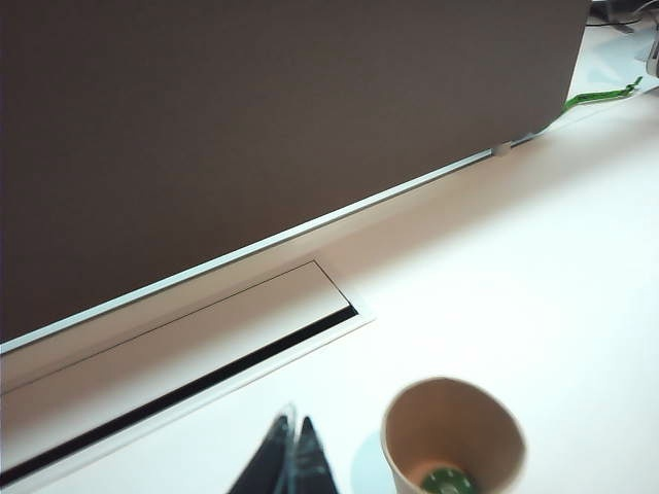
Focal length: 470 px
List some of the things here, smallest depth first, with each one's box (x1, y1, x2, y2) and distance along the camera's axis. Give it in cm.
- paper cup: [381, 378, 525, 494]; 29.5 cm
- dark gray divider panel: [0, 0, 589, 341]; 37.5 cm
- green object: [562, 76, 643, 113]; 74.0 cm

